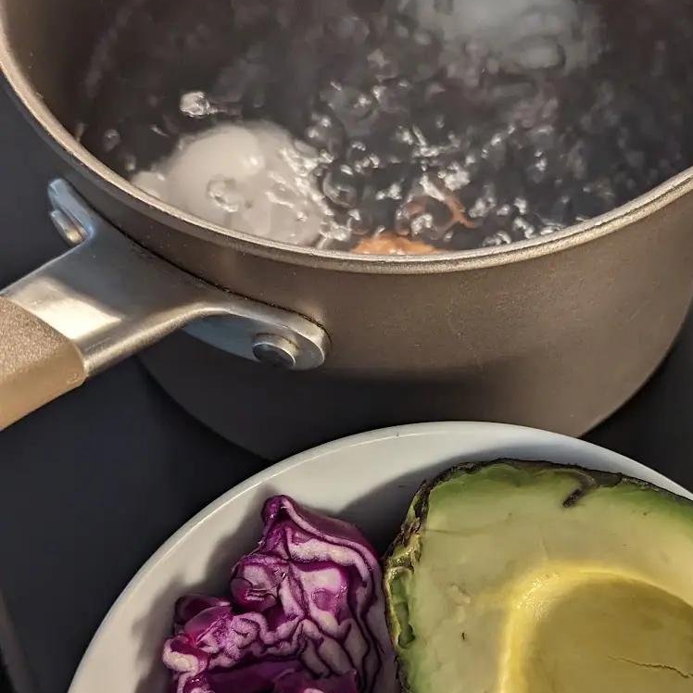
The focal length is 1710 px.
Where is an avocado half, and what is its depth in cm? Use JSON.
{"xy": [623, 691], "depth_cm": 34.1}
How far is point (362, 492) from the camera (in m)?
0.369
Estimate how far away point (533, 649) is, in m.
0.338
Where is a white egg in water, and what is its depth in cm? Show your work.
Location: (245, 182)
Edges: (135, 174), (327, 203)
Span in the image = √((327 - 135)² + (203 - 174)²) = 194 px
True span ≈ 4.6 cm
Distance = focal length × true span / span in the image = 1710 × 4.6 / 194 = 40.5 cm
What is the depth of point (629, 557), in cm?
33.5
